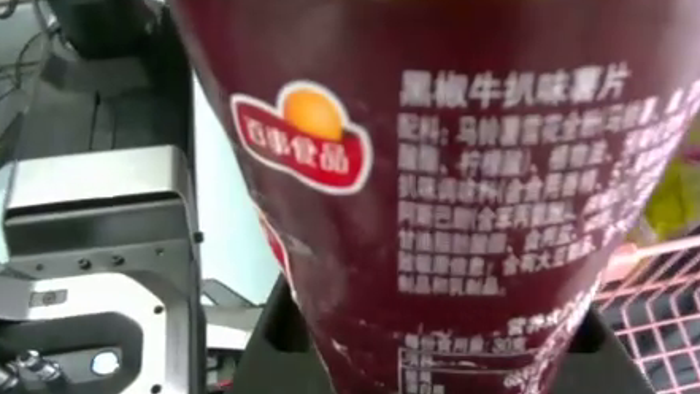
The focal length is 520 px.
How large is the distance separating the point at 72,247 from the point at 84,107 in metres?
0.13

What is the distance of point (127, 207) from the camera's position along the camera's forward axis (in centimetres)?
42.6

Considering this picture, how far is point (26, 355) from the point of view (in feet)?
1.23

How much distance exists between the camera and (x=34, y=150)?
1.486 ft

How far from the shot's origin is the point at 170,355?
378 mm

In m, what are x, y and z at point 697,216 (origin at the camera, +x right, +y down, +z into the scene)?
(0.245, 0.014, 0.354)

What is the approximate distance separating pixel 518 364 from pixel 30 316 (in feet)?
1.35

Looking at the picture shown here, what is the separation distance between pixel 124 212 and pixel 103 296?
0.07 meters

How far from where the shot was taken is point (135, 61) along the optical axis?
0.51 m

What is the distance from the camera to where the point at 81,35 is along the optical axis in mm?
489

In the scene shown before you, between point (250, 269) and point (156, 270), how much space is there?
2.090ft

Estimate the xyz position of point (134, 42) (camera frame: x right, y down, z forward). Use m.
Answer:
(-0.205, -0.147, 0.510)

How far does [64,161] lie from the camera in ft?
1.47

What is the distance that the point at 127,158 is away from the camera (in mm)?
449
